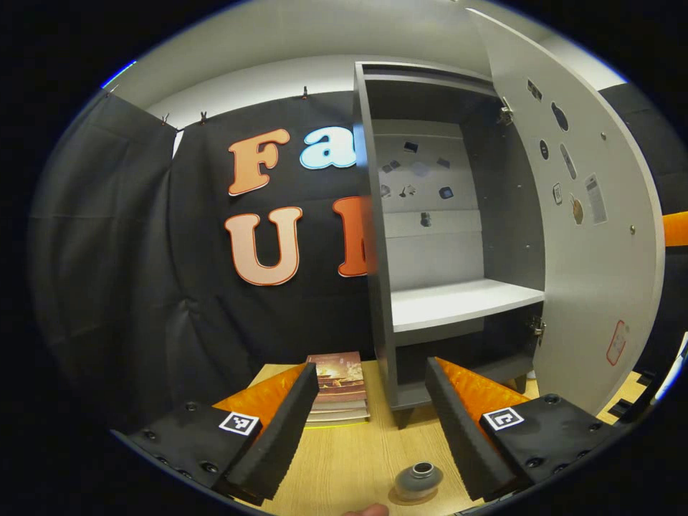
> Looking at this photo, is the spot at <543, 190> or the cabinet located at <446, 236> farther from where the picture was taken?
the cabinet located at <446, 236>
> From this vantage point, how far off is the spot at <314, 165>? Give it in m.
approximately 0.840 meters
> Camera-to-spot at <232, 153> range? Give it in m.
approximately 0.837 meters
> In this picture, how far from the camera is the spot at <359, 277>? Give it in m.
approximately 0.817 meters
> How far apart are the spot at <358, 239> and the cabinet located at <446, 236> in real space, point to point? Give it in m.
approximately 0.306 meters
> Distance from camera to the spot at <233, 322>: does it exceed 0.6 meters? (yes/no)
yes
